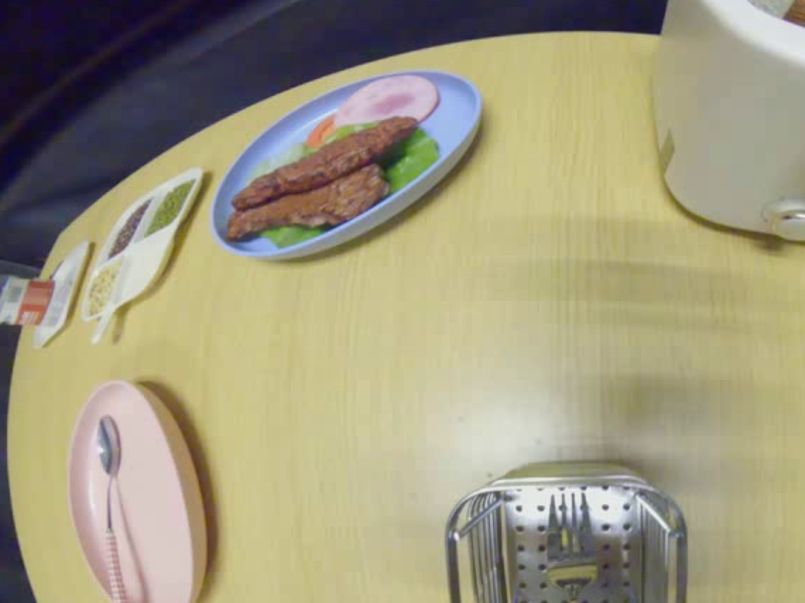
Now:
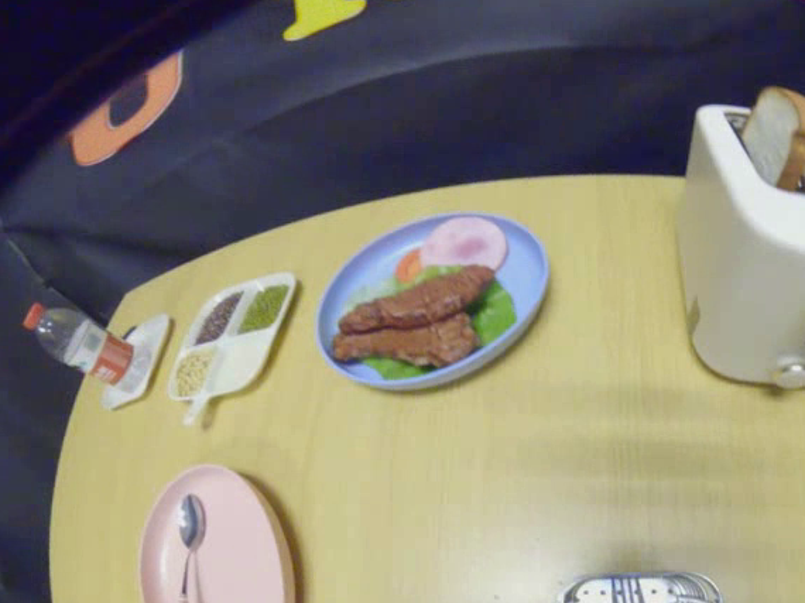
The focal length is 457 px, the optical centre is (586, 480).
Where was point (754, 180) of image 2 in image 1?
[750, 9]
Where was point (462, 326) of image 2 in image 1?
[367, 178]
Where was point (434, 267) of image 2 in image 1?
[347, 127]
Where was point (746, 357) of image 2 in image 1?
[735, 201]
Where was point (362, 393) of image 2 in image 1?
[259, 269]
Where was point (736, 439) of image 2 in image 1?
[717, 295]
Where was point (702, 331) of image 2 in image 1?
[677, 165]
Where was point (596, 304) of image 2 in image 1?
[543, 139]
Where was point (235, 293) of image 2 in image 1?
[145, 200]
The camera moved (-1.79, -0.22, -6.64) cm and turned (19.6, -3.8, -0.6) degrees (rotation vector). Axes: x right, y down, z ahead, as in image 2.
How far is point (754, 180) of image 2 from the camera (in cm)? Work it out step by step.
Match in image 1: (750, 9)
Lens distortion: too large to triangulate
Estimated depth ≈ 18.6 cm
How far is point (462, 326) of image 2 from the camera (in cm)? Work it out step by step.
Match in image 1: (367, 178)
Lens distortion: too large to triangulate
Estimated depth ≈ 32.0 cm
